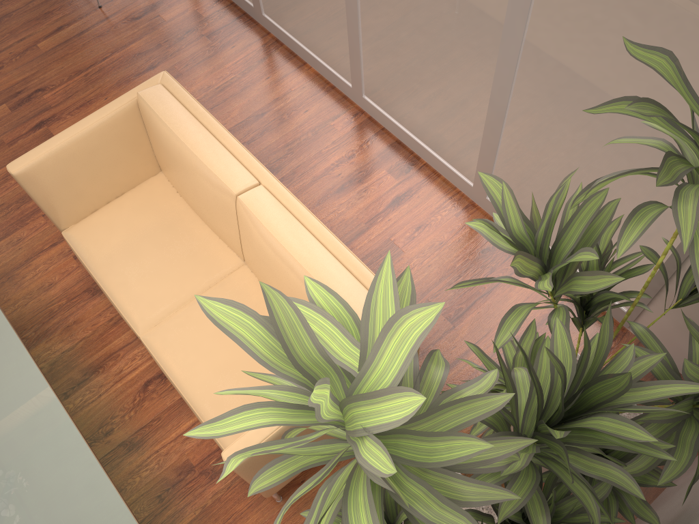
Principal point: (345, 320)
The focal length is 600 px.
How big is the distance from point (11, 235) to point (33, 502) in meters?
1.88

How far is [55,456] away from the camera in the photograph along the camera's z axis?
7.62ft

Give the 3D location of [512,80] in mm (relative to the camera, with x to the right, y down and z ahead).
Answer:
(700, -1005, 2519)

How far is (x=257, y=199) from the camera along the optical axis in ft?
8.05

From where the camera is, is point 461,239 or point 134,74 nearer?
point 461,239

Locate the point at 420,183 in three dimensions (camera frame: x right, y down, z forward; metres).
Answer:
(0.44, -0.78, 3.46)

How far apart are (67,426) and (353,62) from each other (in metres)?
2.46

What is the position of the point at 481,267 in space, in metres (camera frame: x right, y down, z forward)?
(0.72, -0.28, 3.19)

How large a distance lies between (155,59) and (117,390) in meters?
2.36

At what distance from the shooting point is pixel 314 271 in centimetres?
228

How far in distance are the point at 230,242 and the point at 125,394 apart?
0.95 m

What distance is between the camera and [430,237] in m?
3.30

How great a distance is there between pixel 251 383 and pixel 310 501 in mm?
631

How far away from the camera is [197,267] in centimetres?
283

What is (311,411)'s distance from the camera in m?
1.13

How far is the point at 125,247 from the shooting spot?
2887 millimetres

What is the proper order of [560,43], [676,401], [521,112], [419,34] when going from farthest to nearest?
[419,34], [521,112], [560,43], [676,401]

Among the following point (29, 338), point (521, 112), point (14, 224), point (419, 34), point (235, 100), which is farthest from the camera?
point (235, 100)

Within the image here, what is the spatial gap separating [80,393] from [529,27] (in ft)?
8.62

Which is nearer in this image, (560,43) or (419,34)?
(560,43)

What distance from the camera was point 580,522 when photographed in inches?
75.1

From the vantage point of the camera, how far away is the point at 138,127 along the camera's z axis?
9.49 feet

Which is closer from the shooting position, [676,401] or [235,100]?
[676,401]
